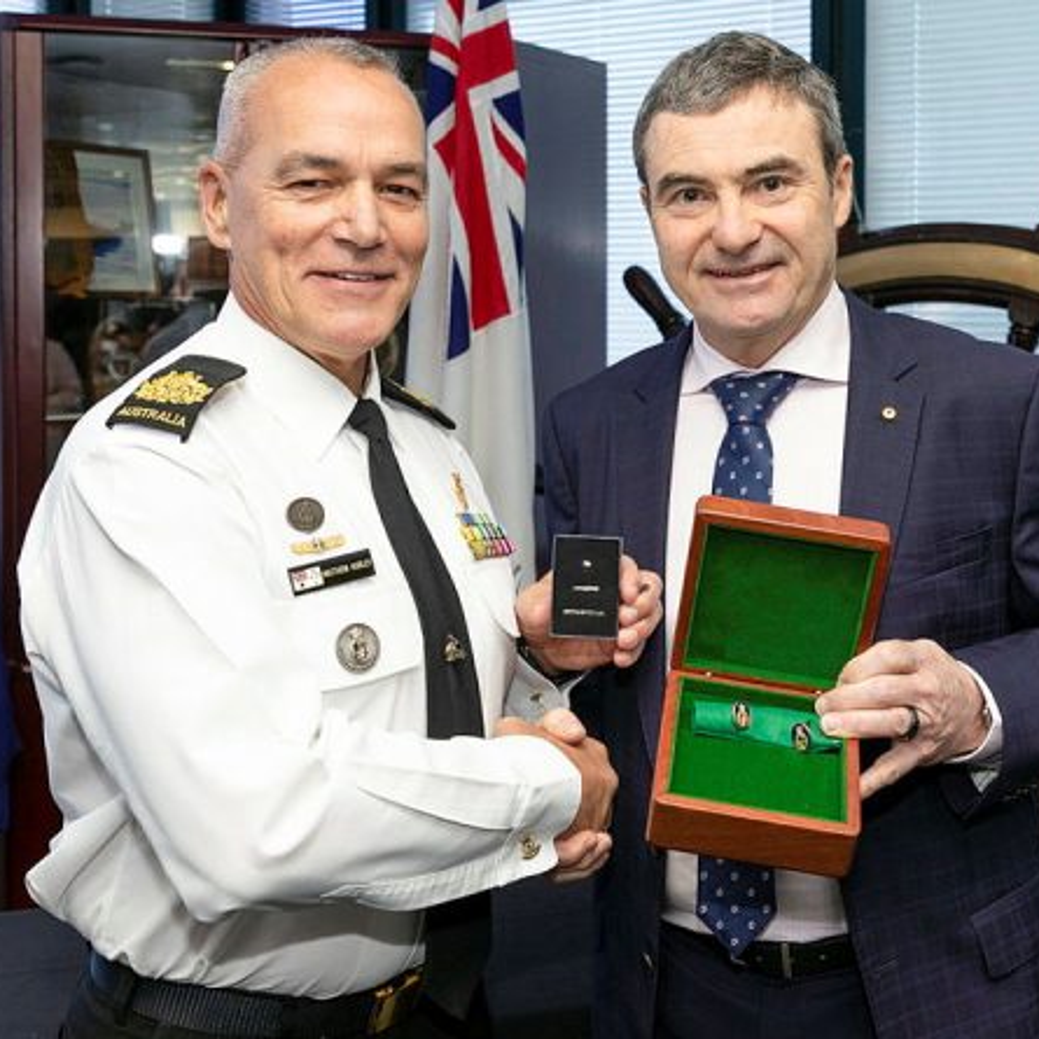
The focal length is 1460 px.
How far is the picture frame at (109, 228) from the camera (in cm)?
315.2
